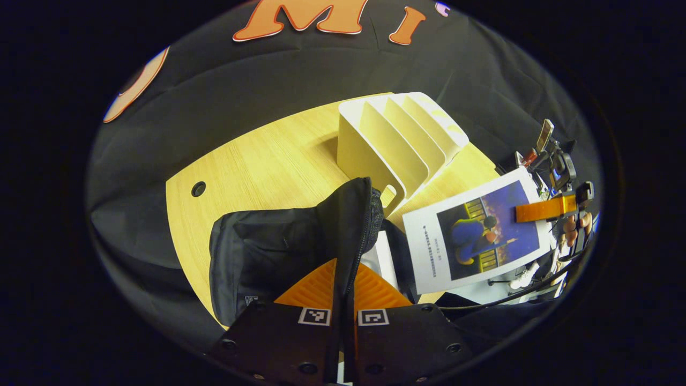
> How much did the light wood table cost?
The photo doesn't show what the table cost, so I can't tell.
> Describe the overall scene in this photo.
A fisheye view looks down on a light wood table set against dark fabric with large orange letters on it. On the table are a white organizer with several slots and a black fabric item, with dark gripper jaws at the bottom edge. To the right, a printed sheet with a picture is held up near a cluttered area.
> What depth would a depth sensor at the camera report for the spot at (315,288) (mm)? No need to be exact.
93 millimetres.
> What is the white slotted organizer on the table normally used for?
It is normally used to hold and sort things like files, papers or magazines upright.
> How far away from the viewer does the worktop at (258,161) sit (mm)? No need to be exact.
409 millimetres.
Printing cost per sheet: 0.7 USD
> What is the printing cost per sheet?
0.7 USD
